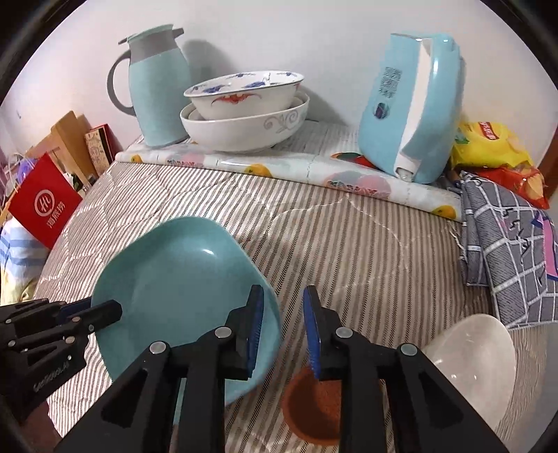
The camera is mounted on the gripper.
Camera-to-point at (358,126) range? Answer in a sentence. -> The camera's distance to the point at (358,126) comes out to 34.9 cm.
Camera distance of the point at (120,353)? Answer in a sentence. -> Seen from the camera, the point at (120,353) lies at a depth of 12.0 cm.
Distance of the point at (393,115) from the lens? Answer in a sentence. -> Measured from the camera, the point at (393,115) is 20.0 cm away.
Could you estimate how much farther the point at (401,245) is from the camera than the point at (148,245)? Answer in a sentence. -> The distance from the camera to the point at (401,245) exceeds that to the point at (148,245) by 4.2 cm.
